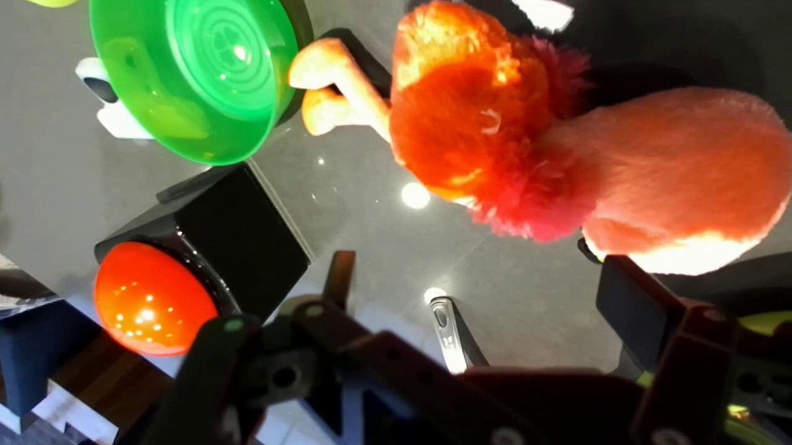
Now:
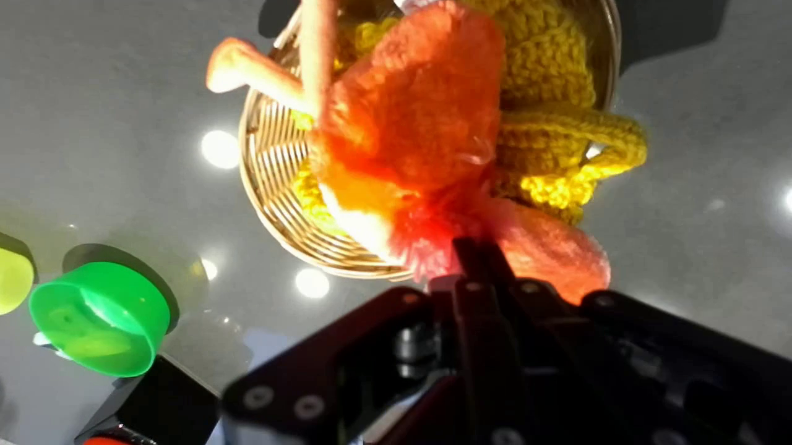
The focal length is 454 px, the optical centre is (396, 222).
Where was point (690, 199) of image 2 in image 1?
out of view
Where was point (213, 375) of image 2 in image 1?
[311, 214]
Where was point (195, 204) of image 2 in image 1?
out of view
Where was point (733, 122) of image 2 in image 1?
out of view
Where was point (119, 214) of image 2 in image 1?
out of view
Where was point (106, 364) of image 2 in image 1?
[174, 144]
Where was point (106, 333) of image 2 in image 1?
[179, 104]
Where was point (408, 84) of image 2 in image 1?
out of view
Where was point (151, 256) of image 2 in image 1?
out of view
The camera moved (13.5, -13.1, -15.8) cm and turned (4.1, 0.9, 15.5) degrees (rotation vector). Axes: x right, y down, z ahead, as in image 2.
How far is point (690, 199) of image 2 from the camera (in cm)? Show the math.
Same point in image 1: out of view, so can't triangulate
Depth ≈ 29.2 cm
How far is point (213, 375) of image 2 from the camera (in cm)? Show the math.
Same point in image 1: (311, 214)
Lens distortion: small
With the camera's turn undone = (311, 214) rotated by (-4.1, -0.9, -15.5) degrees = (309, 270)
Shift in y = 270 - 375 = -105 px
Pixels from centre = 270 - 222 = 48 px
Depth = (focal length · move down - pixels from centre · move ahead) / shift = (454 · (-13.1) - 48 · (-15.8)) / (-105) = (-5947.4 - (-758.4)) / (-105) = -5189 / (-105) = 49.4 cm
